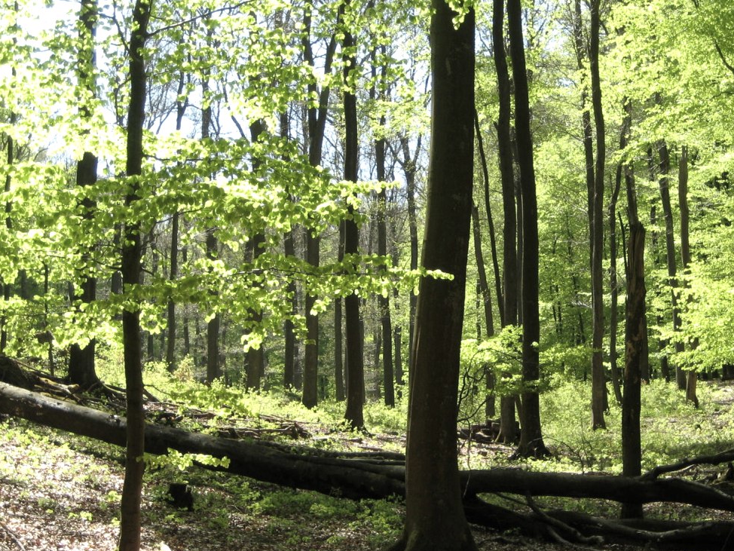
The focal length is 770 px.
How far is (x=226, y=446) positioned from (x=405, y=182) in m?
19.2

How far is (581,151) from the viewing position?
25045mm

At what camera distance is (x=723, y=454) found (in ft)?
31.0

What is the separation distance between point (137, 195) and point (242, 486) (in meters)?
7.11

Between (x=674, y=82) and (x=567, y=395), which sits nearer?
(x=674, y=82)

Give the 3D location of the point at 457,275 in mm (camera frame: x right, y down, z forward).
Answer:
(847, 2, 7181)

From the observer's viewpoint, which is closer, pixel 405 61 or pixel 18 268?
pixel 18 268

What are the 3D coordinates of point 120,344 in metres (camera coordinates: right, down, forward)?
(-1.77, 0.50, 5.60)

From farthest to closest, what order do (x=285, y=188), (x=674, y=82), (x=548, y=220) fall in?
(x=548, y=220) > (x=674, y=82) > (x=285, y=188)

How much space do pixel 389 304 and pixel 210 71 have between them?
81.3ft

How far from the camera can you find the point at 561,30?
21.0 meters

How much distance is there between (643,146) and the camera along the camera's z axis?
20.5 metres

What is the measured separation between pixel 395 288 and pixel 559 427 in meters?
14.7

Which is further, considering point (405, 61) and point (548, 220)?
point (548, 220)

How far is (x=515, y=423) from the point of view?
59.2 ft

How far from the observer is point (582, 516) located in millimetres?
8995

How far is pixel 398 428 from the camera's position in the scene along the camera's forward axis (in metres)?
21.1

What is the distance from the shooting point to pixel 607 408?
2202 cm

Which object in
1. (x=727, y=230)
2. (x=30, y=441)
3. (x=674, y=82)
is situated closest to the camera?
(x=30, y=441)

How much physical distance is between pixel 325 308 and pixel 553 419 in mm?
17148

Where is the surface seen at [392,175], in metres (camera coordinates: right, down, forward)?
(0.99, -3.84, 29.88)

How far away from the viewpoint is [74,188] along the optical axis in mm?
4880

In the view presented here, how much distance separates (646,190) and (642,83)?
39.8ft
